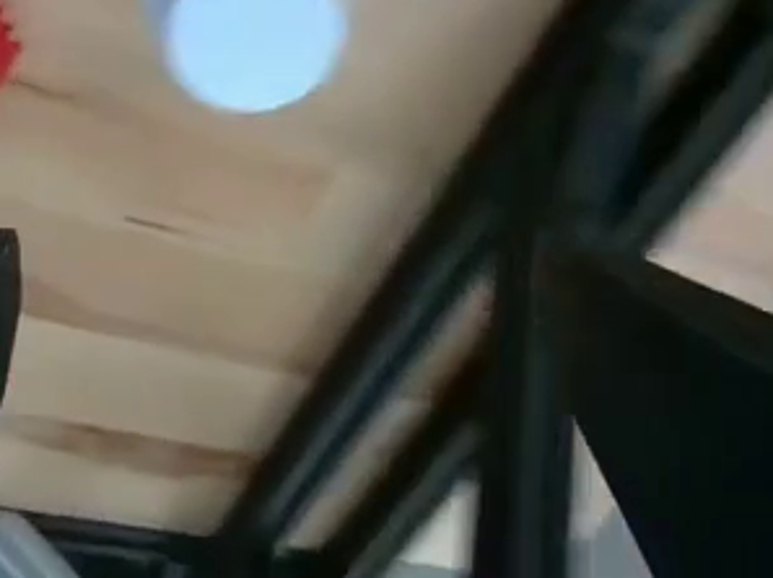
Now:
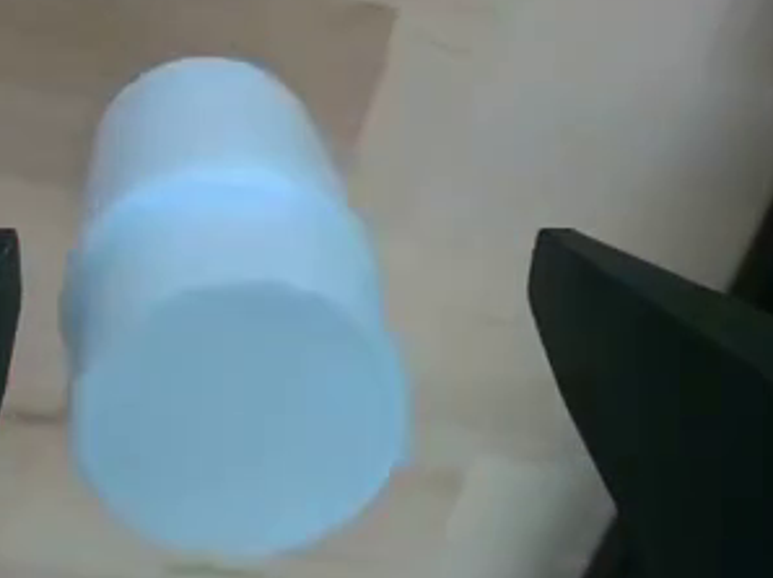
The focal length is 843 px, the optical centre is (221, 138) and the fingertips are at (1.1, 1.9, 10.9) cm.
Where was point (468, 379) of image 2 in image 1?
[348, 105]
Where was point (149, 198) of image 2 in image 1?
out of view
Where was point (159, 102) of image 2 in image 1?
out of view
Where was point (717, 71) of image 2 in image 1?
out of view
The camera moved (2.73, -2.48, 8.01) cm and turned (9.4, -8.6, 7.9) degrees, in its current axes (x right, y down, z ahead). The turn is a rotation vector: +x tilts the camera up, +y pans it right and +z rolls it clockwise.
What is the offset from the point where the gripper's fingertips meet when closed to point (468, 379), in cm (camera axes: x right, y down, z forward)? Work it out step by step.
Same point in image 1: (348, 105)
Lens distortion: small
Corrected for the turn = (348, 105) rotated by (-9.4, 8.6, -7.9) degrees = (486, 218)
Shift in y = 218 − 379 = -161 px
Pixels from centre = 218 − 138 = 80 px
Depth = (focal length × move down − pixels from centre × move ahead) / shift = (843 × (-2.48) − 80 × 8.01) / (-161) = (-2090.64 − 640.8) / (-161) = -2731.44 / (-161) = 17.0 cm
Right of the camera = (x − centre x) × depth / focal length = (468 − 221) × 17.0 / 843 = 5.0 cm
Down from the camera = (y − centre y) × depth / focal length = (379 − 138) × 17.0 / 843 = 4.9 cm
Offset = (right, down, depth) − fingertips = (5.0, 4.9, 17.0) − (1.1, 1.9, 10.9) = (3.9, 3.0, 6.1) cm
Would the fingertips close on that exact spot? no
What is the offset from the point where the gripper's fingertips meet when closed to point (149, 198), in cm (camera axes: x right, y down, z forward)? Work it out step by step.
Same point in image 1: out of view, so can't triangulate
Estimated depth ≈ 9.6 cm
Right of the camera = (x − centre x) × depth / focal length = (149 − 221) × 9.6 / 843 = -0.8 cm
Down from the camera = (y − centre y) × depth / focal length = (198 − 138) × 9.6 / 843 = 0.7 cm
Offset = (right, down, depth) − fingertips = (-0.8, 0.7, 9.6) − (1.1, 1.9, 10.9) = (-1.9, -1.2, -1.3) cm
Would the fingertips close on that exact spot? maybe
